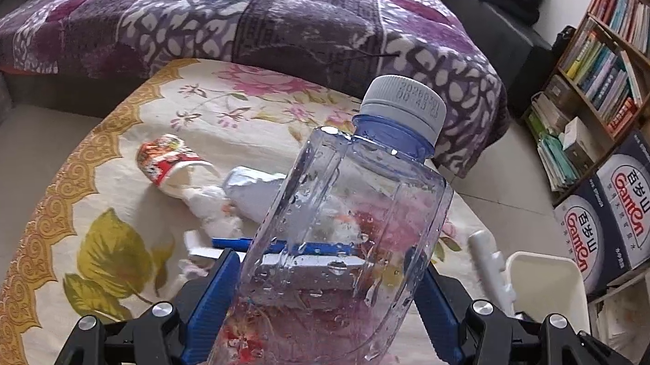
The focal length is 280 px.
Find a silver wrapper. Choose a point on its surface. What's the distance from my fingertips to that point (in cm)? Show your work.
Where the fingertips would meet: at (322, 255), depth ≈ 13.1 cm
Silver wrapper: at (255, 194), depth ≈ 26.7 cm
Forward = object depth - fingertip depth = 26.7 - 13.1 = 13.6 cm
Right of the fingertips ≈ -6.5 cm
Down from the fingertips ≈ -2.2 cm
Distance = √(forward² + right² + down²) = √(13.6² + (-6.5)² + (-2.2)²) = 15.2 cm
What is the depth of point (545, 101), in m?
0.903
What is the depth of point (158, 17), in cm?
42.0
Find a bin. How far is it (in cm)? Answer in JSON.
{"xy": [549, 290], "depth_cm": 37.3}
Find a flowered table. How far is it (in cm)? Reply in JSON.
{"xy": [99, 226], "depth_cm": 24.2}
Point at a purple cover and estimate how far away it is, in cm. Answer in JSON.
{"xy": [260, 6], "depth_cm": 44.6}
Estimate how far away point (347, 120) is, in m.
0.414
